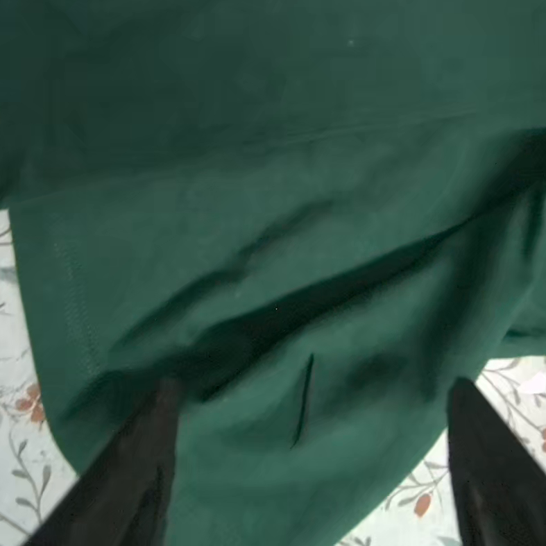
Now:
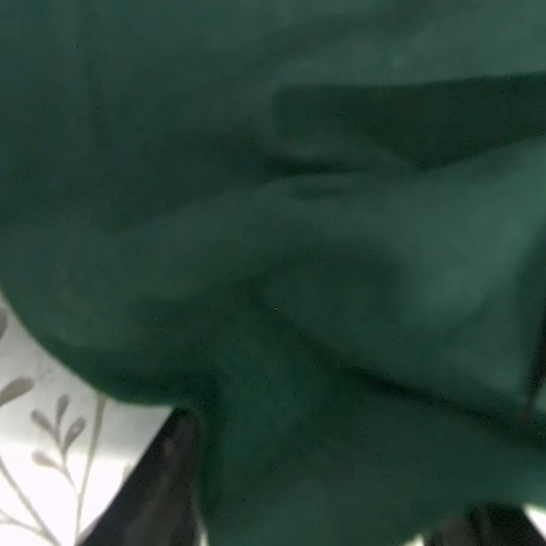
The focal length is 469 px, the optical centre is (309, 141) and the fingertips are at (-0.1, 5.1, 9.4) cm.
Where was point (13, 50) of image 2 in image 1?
[44, 327]
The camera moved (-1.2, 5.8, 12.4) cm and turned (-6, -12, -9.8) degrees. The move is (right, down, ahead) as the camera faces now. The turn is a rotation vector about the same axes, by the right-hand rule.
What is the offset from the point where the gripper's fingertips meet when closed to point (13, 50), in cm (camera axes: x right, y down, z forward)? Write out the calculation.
In image 1: (44, 327)
Lens distortion: small, but non-square pixels can throw off triangulation
Estimated depth: about 10.3 cm
Right of the camera = (x - centre x) * depth / focal length = (13 - 309) * 10.3 / 469 = -6.5 cm
Down from the camera = (y - centre y) * depth / focal length = (50 - 141) * 10.3 / 469 = -2.0 cm
From the fingertips = (right, down, depth) - fingertips = (-6.5, -2.0, 10.3) - (-0.1, 5.1, 9.4) = (-6.4, -7.1, 0.9) cm
Is that point where the fingertips would close? no
